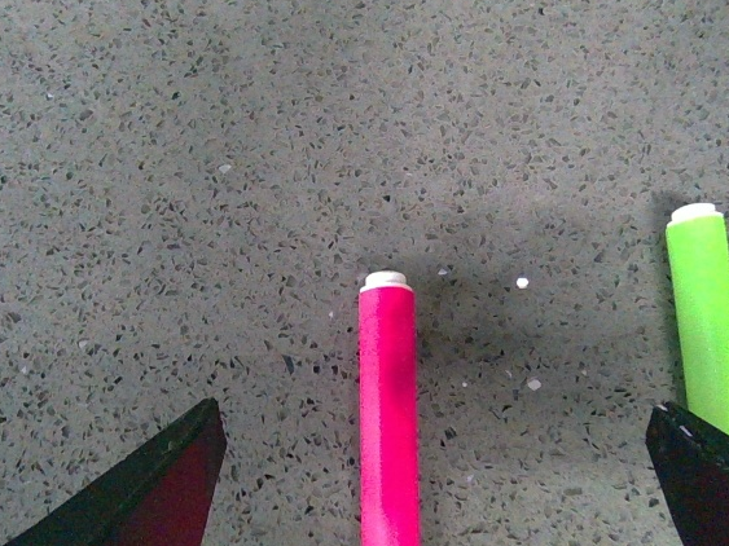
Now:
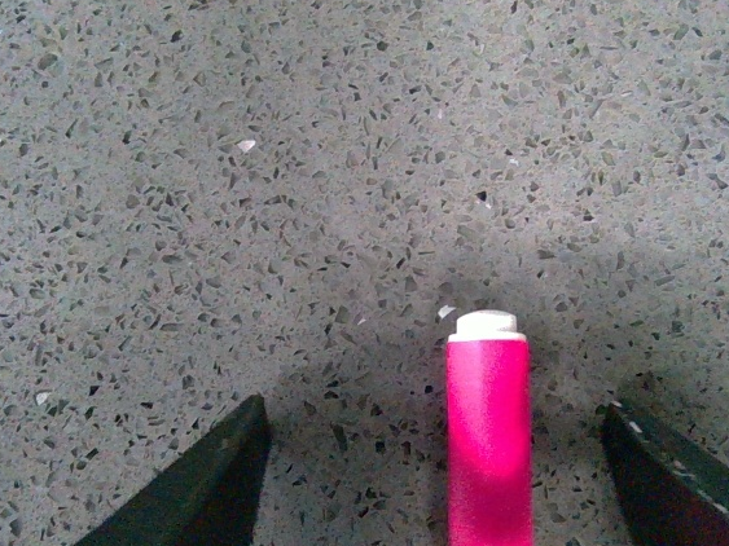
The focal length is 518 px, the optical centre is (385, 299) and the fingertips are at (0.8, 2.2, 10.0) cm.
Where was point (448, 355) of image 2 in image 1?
[360, 302]
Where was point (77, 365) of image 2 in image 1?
[108, 320]
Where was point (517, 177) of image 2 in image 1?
[411, 185]
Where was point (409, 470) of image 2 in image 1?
[336, 384]
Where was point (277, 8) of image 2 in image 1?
[246, 74]
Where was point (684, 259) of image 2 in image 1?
[527, 237]
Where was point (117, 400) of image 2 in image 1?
[134, 343]
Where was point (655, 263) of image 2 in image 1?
[507, 240]
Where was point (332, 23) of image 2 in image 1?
[283, 84]
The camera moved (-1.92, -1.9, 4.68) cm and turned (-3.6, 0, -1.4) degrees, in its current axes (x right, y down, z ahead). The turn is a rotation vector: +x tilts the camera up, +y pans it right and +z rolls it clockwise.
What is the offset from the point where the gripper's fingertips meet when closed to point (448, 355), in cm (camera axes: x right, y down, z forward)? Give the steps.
Same point in image 1: (360, 302)
Lens distortion: small
Without the rotation = (360, 302) rotated by (3.6, 0, 1.4) degrees = (360, 269)
Parallax in x = 360 - 448 = -88 px
Pixels from centre = 360 - 385 = -25 px
Depth = (focal length × move right - pixels from centre × move ahead) / parallax = (518 × (-1.92) - (-25) × 4.68) / (-88) = (-994.56 - (-117)) / (-88) = -877.56 / (-88) = 10.0 cm
Right of the camera = (x - centre x) × depth / focal length = (448 - 385) × 10.0 / 518 = 1.2 cm
Down from the camera = (y - centre y) × depth / focal length = (355 - 299) × 10.0 / 518 = 1.1 cm
Offset = (right, down, depth) - fingertips = (1.2, 1.1, 10.0) - (0.8, 2.2, 10.0) = (0.4, -1.1, 0.0) cm
Between the fingers? maybe
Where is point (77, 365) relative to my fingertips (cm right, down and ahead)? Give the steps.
Same point in image 1: (108, 320)
Lens distortion: small
Without the rotation = (108, 320) rotated by (3.6, 0, 1.4) degrees = (108, 281)
Parallax in y = 281 - 365 = -84 px
Pixels from centre = 281 - 299 = -18 px
Depth = (focal length × move down - pixels from centre × move ahead) / parallax = (518 × (-1.9) - (-18) × 4.68) / (-84) = (-984.2 - (-84.24)) / (-84) = -899.96 / (-84) = 10.7 cm
Right of the camera = (x - centre x) × depth / focal length = (77 - 385) × 10.7 / 518 = -6.4 cm
Down from the camera = (y - centre y) × depth / focal length = (365 - 299) × 10.7 / 518 = 1.4 cm
Offset = (right, down, depth) - fingertips = (-6.4, 1.4, 10.7) - (0.8, 2.2, 10.0) = (-7.2, -0.8, 0.7) cm
Between the fingers? no
